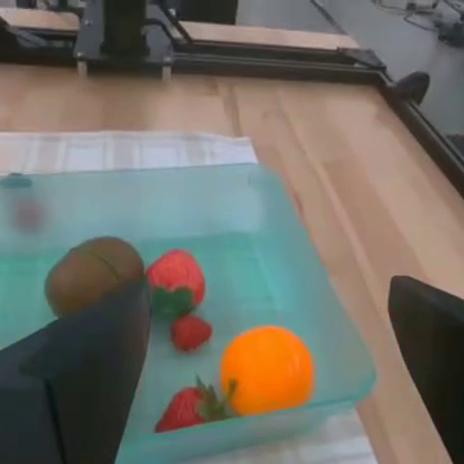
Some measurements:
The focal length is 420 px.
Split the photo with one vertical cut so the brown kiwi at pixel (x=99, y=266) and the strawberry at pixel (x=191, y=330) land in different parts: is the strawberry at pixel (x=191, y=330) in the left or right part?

Right

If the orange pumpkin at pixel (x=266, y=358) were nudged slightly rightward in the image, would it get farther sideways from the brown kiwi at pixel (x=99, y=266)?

Yes

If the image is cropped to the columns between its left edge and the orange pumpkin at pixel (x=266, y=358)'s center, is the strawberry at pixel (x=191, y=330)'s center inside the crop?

Yes

